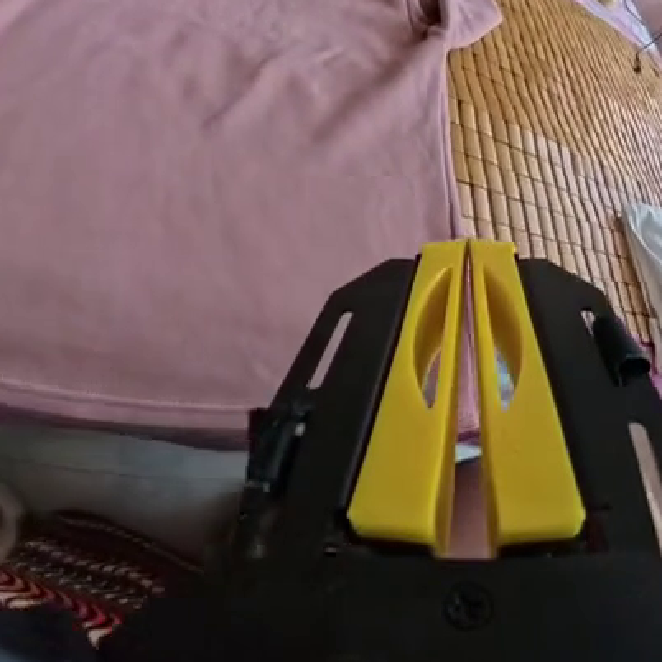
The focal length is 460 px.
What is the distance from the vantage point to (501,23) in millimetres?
537

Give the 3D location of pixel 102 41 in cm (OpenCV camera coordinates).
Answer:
(-18.9, -20.1, 29.4)

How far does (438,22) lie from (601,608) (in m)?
0.544

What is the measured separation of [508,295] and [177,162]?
27.2 centimetres

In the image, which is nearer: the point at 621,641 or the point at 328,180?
the point at 621,641

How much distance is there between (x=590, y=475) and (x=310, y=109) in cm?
35.8

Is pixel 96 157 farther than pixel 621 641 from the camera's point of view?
Yes

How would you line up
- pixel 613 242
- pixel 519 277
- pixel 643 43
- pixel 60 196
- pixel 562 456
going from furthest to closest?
pixel 643 43
pixel 613 242
pixel 60 196
pixel 519 277
pixel 562 456

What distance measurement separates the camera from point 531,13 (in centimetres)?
58.5

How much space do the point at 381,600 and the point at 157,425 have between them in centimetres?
24.1

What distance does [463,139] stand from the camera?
0.419m

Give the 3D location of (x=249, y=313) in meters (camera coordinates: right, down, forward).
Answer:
(-0.051, -0.010, 0.294)

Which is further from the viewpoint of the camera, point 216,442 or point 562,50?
point 562,50

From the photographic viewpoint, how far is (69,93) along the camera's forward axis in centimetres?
27.7

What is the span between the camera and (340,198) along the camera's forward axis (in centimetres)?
33.8

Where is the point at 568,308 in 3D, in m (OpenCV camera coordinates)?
(0.047, -0.003, 0.083)

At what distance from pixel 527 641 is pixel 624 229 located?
1.936ft

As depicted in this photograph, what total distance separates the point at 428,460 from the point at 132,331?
0.235 m

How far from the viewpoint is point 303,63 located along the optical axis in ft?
1.186

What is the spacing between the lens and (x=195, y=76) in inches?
12.54

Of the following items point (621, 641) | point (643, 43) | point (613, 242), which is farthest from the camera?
point (643, 43)

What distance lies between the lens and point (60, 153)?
0.878 ft

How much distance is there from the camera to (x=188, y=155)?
30.3cm
